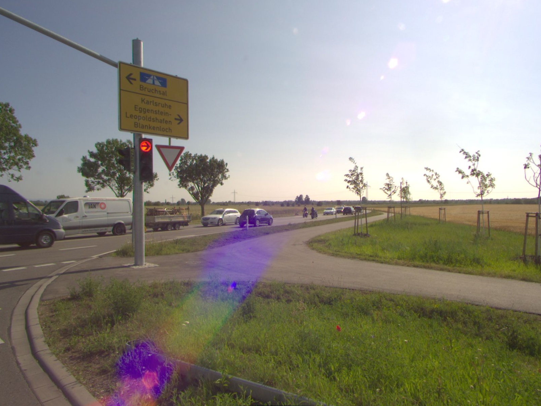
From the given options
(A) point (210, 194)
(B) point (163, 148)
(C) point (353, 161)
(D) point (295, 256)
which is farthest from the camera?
(A) point (210, 194)

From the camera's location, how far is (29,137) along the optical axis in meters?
29.0

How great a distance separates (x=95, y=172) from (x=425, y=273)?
38.1 metres

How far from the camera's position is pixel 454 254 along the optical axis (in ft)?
36.4

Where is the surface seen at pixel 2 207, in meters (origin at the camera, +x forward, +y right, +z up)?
(14.23, -11.34, -0.17)

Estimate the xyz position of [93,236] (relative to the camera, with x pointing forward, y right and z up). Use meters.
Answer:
(19.25, -10.22, -1.88)

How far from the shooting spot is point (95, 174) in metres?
36.9

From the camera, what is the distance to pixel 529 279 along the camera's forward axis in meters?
8.72

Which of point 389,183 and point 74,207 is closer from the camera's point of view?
point 74,207

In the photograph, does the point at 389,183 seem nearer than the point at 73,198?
No

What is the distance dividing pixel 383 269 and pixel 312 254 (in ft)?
11.5

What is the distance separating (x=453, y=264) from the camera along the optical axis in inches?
412

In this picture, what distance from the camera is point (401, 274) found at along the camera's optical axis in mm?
9178

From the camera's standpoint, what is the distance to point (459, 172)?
22.3 metres

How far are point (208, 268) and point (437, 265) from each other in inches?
279

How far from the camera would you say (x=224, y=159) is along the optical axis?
165ft

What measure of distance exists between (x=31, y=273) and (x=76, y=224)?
1169cm

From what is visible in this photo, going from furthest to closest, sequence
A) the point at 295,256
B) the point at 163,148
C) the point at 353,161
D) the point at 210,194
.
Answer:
the point at 210,194
the point at 353,161
the point at 295,256
the point at 163,148

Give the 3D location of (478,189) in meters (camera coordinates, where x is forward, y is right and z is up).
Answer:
(21.32, 13.46, 0.85)

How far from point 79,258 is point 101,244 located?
15.2ft

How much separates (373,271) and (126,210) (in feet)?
55.4

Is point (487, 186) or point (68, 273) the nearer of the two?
point (68, 273)

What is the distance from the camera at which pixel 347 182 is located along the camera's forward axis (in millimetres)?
21217
